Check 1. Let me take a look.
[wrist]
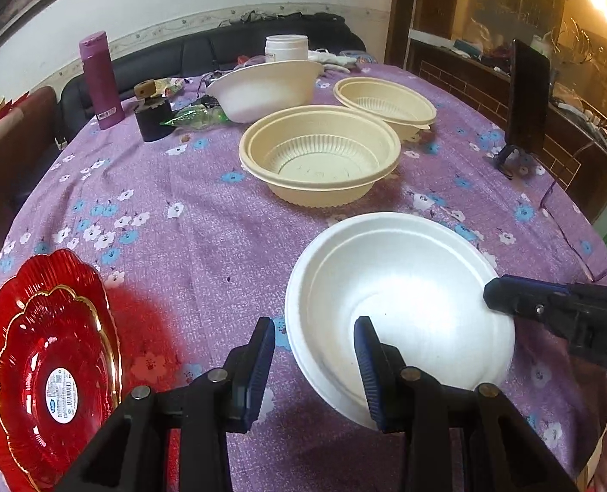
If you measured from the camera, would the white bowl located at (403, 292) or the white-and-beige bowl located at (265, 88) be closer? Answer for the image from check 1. the white bowl
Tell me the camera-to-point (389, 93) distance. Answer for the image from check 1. 35.9 centimeters
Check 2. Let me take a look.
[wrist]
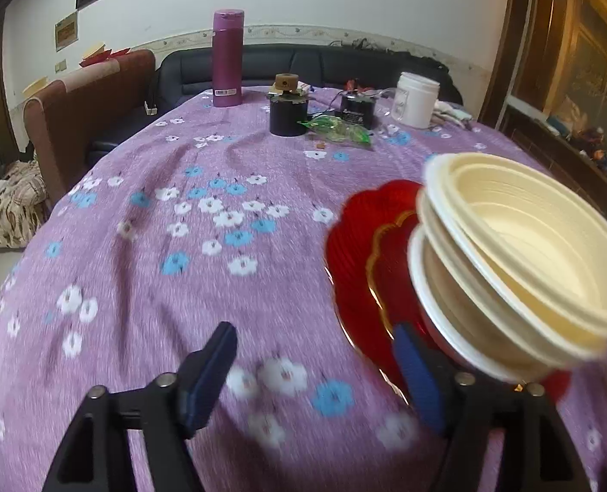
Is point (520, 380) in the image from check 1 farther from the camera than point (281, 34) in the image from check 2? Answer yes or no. no
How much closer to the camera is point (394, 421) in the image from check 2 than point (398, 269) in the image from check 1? 5.1 centimeters
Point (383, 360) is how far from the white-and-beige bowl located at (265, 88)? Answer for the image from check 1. 28.1 centimeters
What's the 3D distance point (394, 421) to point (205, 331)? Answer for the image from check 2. 12.5 centimeters
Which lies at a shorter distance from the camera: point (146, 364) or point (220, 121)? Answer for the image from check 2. point (146, 364)
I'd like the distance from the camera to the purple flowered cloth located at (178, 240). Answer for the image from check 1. 21.0 centimeters
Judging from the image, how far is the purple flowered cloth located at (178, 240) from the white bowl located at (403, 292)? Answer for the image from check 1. 18.2 centimeters
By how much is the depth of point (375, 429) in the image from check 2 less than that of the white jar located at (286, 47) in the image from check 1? 27.8 centimeters
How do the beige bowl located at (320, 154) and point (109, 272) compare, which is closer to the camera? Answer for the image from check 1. point (109, 272)
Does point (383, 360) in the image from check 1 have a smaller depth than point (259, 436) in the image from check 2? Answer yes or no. yes
